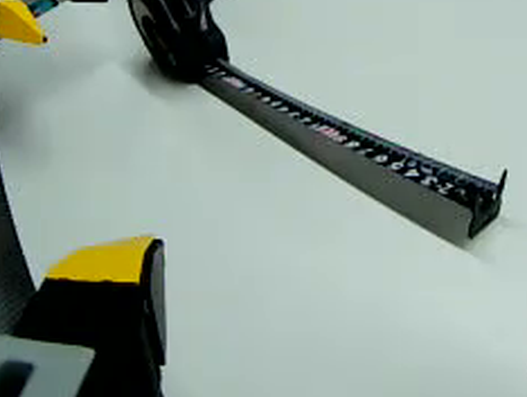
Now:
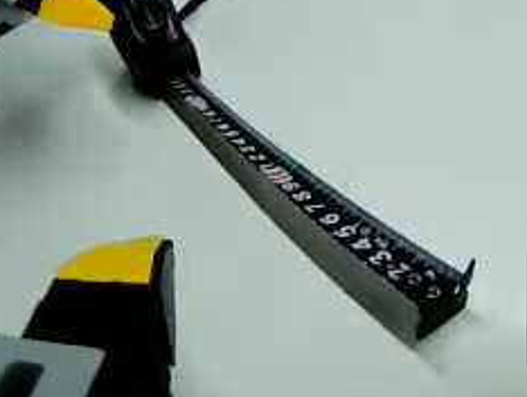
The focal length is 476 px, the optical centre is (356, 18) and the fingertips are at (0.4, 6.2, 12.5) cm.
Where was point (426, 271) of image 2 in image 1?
[468, 187]
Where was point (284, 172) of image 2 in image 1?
[331, 129]
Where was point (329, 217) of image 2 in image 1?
[379, 157]
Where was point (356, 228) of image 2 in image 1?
[404, 163]
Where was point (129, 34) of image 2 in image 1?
[165, 25]
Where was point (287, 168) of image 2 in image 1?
[332, 125]
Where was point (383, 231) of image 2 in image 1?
[427, 162]
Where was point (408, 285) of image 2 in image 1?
[456, 196]
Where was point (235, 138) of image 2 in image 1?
[279, 107]
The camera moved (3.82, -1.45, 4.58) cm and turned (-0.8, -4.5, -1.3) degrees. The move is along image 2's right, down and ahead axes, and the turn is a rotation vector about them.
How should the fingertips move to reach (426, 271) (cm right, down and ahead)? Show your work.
Same point in image 1: (468, 187)
Lens distortion: too large to triangulate
Depth ≈ 14.3 cm
Right of the camera ≈ 2.3 cm
Down from the camera ≈ 8.5 cm
From the fingertips = (right, down, depth) − fingertips = (2.3, 8.5, 14.3) − (0.4, 6.2, 12.5) = (1.9, 2.3, 1.8) cm
Is that point where the fingertips would close? no
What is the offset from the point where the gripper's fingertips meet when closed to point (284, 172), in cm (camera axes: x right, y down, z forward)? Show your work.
Same point in image 1: (331, 129)
Lens distortion: small
Corrected for the turn = (331, 129) rotated by (0.8, 4.5, 1.3) degrees = (366, 122)
Parallax in x = 366 − 284 = 82 px
Pixels from centre = 366 − 356 = 10 px
Depth = (focal length × move right − pixels from centre × move ahead) ÷ parallax = (476 × 3.82 − 10 × 4.58) ÷ 82 = (1818.32 − 45.8) ÷ 82 = 1772.52 ÷ 82 = 21.6 cm
Right of the camera ≈ -3.4 cm
Down from the camera ≈ 7.3 cm
From the fingertips = (right, down, depth) − fingertips = (-3.4, 7.3, 21.6) − (0.4, 6.2, 12.5) = (-3.8, 1.1, 9.1) cm
Is that point where the fingertips would close? no
